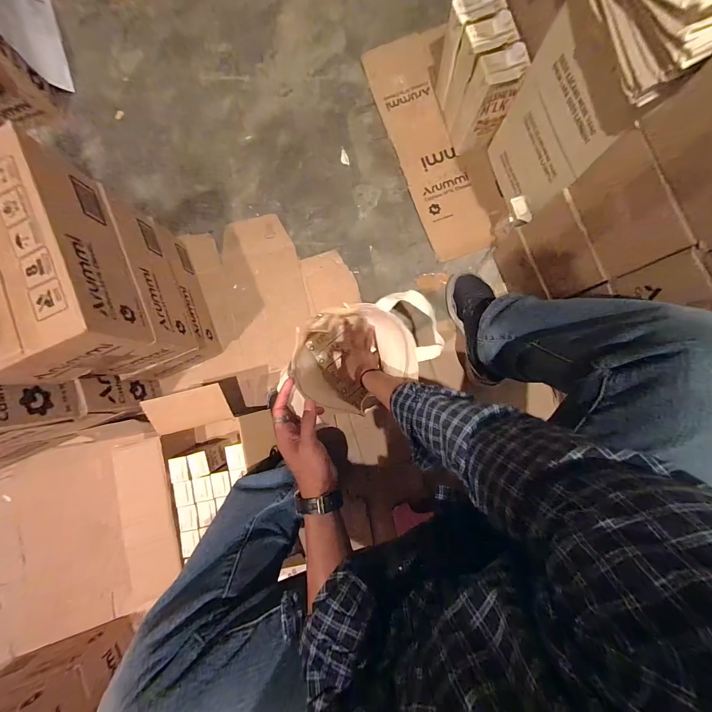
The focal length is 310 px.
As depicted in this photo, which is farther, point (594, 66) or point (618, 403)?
point (594, 66)

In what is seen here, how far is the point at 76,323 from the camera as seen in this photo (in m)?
0.376

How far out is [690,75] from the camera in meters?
0.309

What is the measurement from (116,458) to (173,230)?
53.2 cm

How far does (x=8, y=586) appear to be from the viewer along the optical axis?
70.7 cm

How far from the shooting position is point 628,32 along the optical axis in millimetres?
332

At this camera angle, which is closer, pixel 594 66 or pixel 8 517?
pixel 594 66

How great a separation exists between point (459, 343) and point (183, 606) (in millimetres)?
656

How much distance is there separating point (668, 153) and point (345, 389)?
1.944 ft

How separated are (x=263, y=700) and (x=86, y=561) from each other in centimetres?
56.3

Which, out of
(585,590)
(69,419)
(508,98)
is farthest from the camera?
(508,98)

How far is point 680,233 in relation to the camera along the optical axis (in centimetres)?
36.3

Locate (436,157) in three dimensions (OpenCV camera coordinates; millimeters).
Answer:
(194, -482, 746)

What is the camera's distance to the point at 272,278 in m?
0.749

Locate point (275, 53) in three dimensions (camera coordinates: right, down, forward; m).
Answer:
(-0.206, -0.775, 0.788)

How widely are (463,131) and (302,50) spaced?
46.7 cm

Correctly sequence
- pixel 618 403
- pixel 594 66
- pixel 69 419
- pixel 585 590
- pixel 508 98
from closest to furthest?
pixel 585 590, pixel 618 403, pixel 594 66, pixel 69 419, pixel 508 98

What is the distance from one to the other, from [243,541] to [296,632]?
14.6 centimetres

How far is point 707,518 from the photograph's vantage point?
0.160m

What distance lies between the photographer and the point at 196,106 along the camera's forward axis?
2.571ft

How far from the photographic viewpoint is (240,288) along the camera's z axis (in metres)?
0.742

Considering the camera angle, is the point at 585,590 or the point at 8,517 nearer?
the point at 585,590

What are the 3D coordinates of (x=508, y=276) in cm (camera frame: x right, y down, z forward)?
(35.5, -18.6, 71.8)
